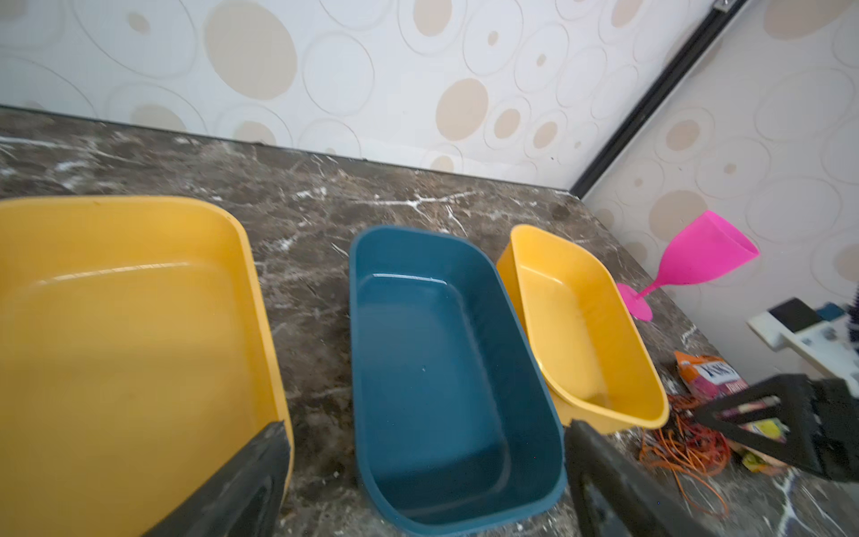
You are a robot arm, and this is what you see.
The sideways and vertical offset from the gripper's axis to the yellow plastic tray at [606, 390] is 220 millimeters to the right and 196 millimeters down.
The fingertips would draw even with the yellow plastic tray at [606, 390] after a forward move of 196 millimeters.
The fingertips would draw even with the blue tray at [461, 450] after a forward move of 105 millimeters.
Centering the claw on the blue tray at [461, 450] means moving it 32 millimeters to the right and 160 millimeters down.
